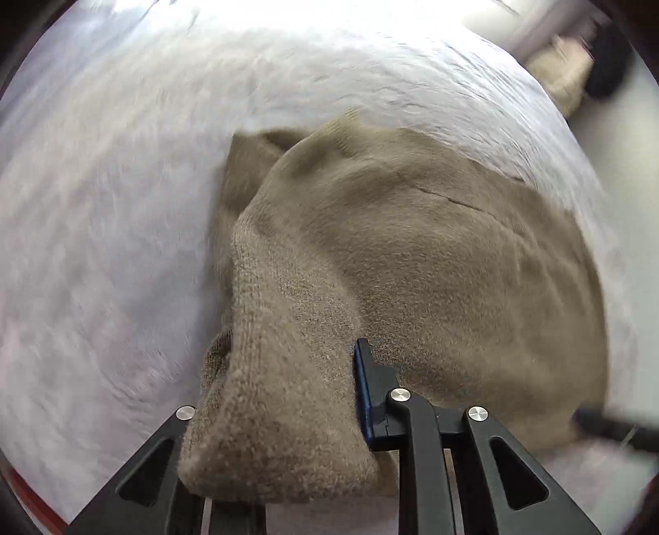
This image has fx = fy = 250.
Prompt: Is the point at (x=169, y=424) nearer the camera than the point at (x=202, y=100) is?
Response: yep

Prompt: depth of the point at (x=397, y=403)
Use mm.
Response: approximately 76 mm

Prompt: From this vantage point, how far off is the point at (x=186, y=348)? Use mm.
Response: approximately 156 mm

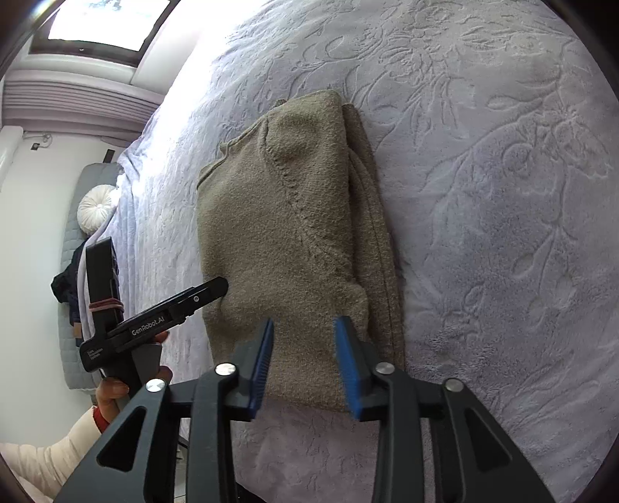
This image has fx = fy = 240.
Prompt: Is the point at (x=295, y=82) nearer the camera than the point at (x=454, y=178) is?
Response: nope

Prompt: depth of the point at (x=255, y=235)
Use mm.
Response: approximately 176 mm

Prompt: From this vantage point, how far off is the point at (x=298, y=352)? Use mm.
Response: approximately 142 mm

